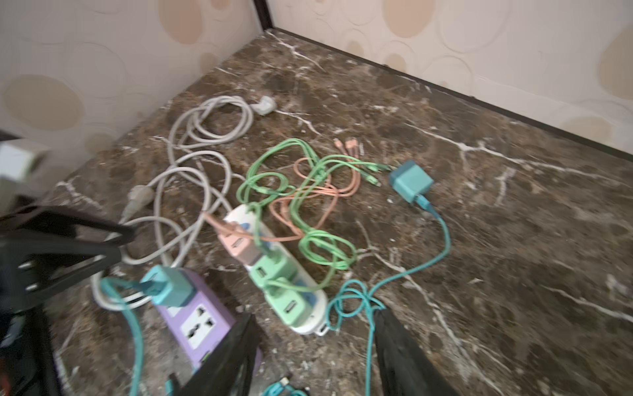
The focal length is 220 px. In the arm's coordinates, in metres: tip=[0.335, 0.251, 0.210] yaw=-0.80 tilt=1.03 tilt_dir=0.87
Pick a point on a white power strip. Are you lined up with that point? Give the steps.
White power strip: pixel (315, 325)
Going straight down, the gripper lands at: (341, 336)
Error right in the picture ≈ -0.027 m
Error up in the picture ≈ 0.010 m
Picture right, in the arm's axes = (cos(yaw), sin(yaw)) = (cos(-0.80), sin(-0.80)) = (0.697, -0.717)
Picture up, in the arm's axes = (-sin(yaw), cos(yaw)) = (0.717, 0.697)
Move = error right × picture right + error up × picture up = -0.027 × (0.697, -0.717) + 0.010 × (0.717, 0.697) = (-0.012, 0.026) m
Goal = tip + move = (0.335, 0.251) + (-0.012, 0.026) = (0.323, 0.277) m
Length of the move = √((-0.012)² + 0.026²) = 0.029 m
Lined up (within 0.02 m)? 0.029 ≥ 0.02, so no
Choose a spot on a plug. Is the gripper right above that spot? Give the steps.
Plug: pixel (170, 287)
Going straight down, the gripper lands at: (341, 336)
Error right in the picture ≈ -0.181 m
Error up in the picture ≈ 0.043 m
Picture right, in the arm's axes = (cos(yaw), sin(yaw)) = (cos(-0.80), sin(-0.80)) = (0.697, -0.717)
Picture up, in the arm's axes = (-sin(yaw), cos(yaw)) = (0.717, 0.697)
Move = error right × picture right + error up × picture up = -0.181 × (0.697, -0.717) + 0.043 × (0.717, 0.697) = (-0.095, 0.160) m
Goal = tip + move = (0.335, 0.251) + (-0.095, 0.160) = (0.240, 0.411) m
Length of the move = √((-0.095)² + 0.160²) = 0.186 m
Lined up (within 0.02 m)? 0.186 ≥ 0.02, so no
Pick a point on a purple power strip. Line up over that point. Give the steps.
Purple power strip: pixel (201, 322)
Going straight down, the gripper lands at: (341, 336)
Error right in the picture ≈ -0.164 m
Error up in the picture ≈ 0.015 m
Picture right, in the arm's axes = (cos(yaw), sin(yaw)) = (cos(-0.80), sin(-0.80)) = (0.697, -0.717)
Picture up, in the arm's axes = (-sin(yaw), cos(yaw)) = (0.717, 0.697)
Move = error right × picture right + error up × picture up = -0.164 × (0.697, -0.717) + 0.015 × (0.717, 0.697) = (-0.104, 0.128) m
Goal = tip + move = (0.335, 0.251) + (-0.104, 0.128) = (0.231, 0.379) m
Length of the move = √((-0.104)² + 0.128²) = 0.165 m
Lined up before the move (within 0.02 m)? 0.165 ≥ 0.02, so no
